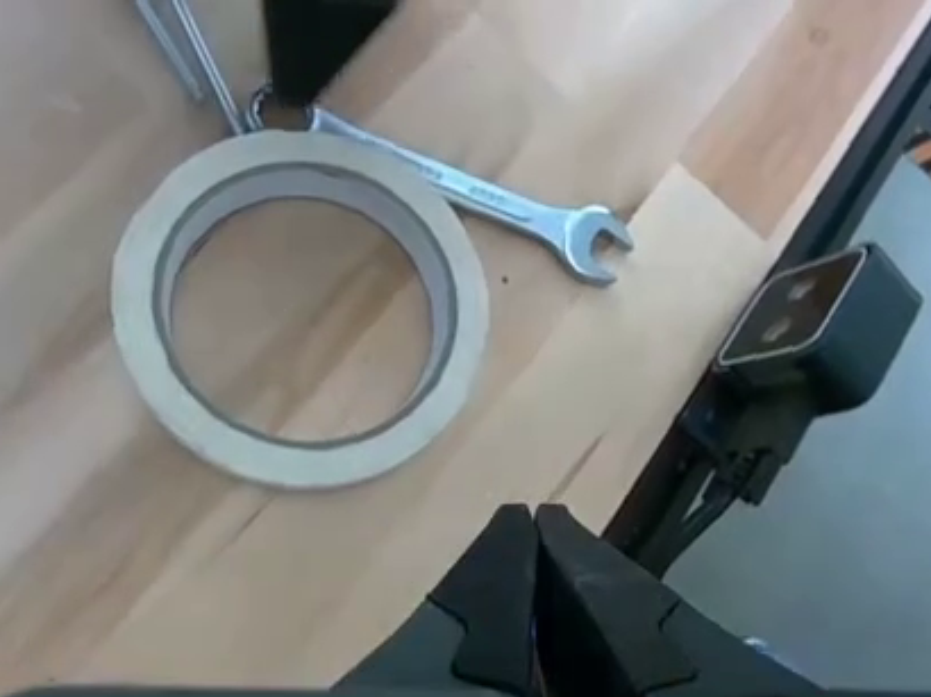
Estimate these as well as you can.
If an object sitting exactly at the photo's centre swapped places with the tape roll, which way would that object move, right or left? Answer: left
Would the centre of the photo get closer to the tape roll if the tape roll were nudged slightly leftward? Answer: no
